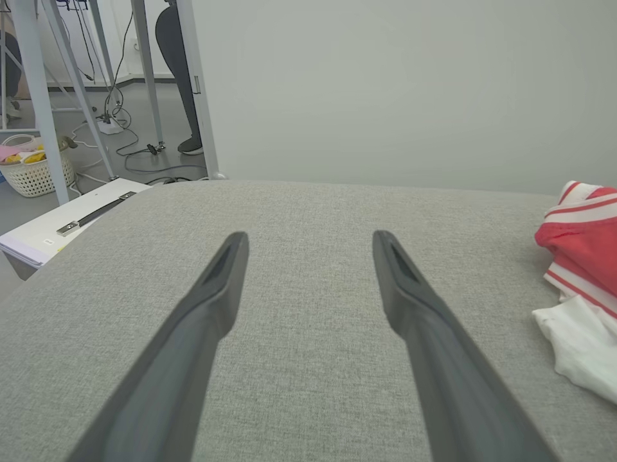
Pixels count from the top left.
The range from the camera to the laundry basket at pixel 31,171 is 37.8 inches.
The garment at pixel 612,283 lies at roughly 8.5 inches from the camera.
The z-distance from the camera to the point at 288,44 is 20.1 inches.
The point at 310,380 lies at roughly 7.5 inches from the camera.
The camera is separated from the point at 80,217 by 25.6 inches.
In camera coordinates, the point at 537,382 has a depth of 7.5 inches.
